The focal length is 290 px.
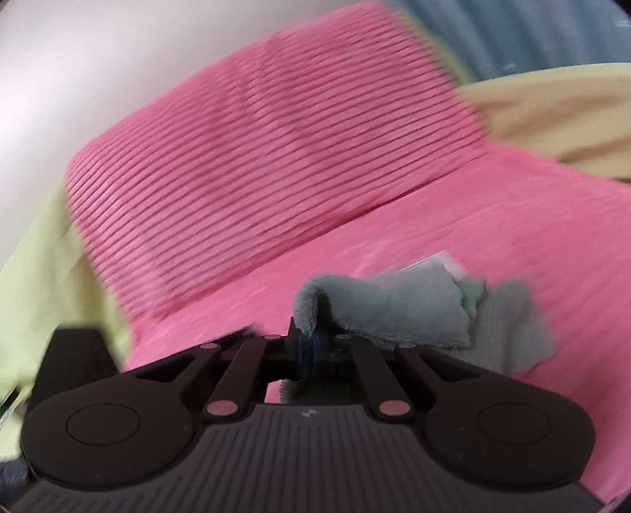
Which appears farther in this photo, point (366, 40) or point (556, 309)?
point (366, 40)

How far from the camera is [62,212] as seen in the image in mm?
478

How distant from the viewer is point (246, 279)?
1.751ft

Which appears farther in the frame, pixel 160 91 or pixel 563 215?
pixel 160 91

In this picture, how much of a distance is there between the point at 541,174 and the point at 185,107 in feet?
2.021

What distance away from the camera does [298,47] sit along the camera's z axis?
490 millimetres

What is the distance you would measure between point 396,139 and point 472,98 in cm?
17.3

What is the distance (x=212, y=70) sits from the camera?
49.8 cm

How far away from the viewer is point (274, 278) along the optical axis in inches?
19.13

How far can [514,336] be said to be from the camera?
151 mm

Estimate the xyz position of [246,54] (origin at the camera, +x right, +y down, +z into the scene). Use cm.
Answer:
(-12.6, -41.3, 49.5)

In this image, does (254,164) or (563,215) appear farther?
(254,164)

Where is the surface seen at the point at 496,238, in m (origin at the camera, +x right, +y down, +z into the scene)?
(0.199, -0.021, 0.272)

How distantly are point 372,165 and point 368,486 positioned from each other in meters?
0.520

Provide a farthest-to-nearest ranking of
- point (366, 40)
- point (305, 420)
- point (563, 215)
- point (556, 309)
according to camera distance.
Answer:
point (366, 40), point (563, 215), point (556, 309), point (305, 420)

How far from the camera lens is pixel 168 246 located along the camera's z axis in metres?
0.498

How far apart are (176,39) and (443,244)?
2.495ft

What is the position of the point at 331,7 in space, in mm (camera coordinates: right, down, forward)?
(59, -668, 585)

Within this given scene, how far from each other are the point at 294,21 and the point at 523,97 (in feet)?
1.894

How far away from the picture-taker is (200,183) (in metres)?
0.490

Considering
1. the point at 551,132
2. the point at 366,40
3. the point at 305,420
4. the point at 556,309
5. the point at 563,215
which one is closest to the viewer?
the point at 305,420

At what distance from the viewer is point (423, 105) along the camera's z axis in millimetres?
493
